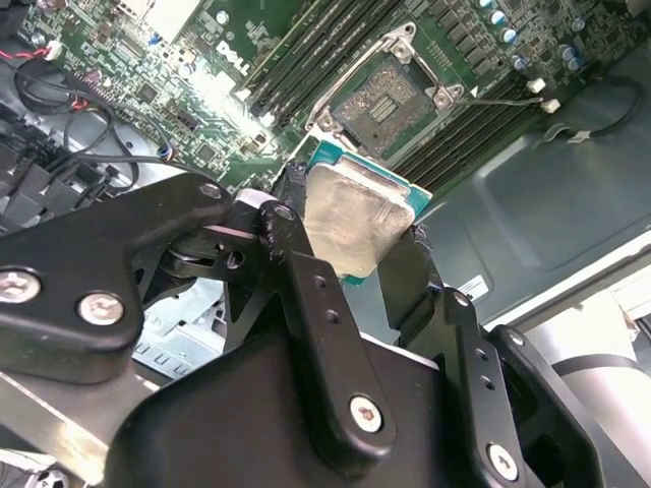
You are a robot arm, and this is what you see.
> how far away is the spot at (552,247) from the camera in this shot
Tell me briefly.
Around 23 centimetres.
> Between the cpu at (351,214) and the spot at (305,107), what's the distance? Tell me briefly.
About 18 centimetres apart.
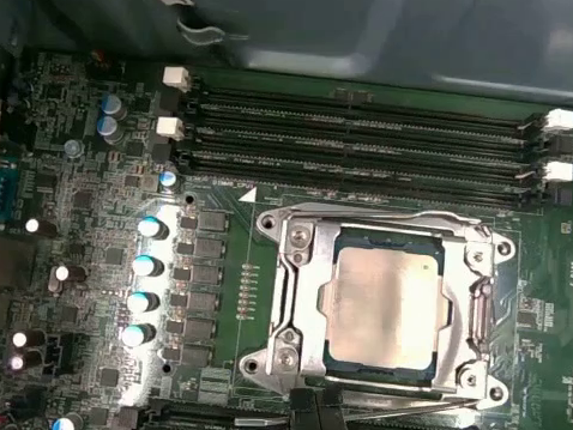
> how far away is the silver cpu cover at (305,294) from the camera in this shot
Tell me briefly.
Around 18 centimetres.
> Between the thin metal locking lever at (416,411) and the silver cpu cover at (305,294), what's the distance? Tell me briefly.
About 6 centimetres apart.
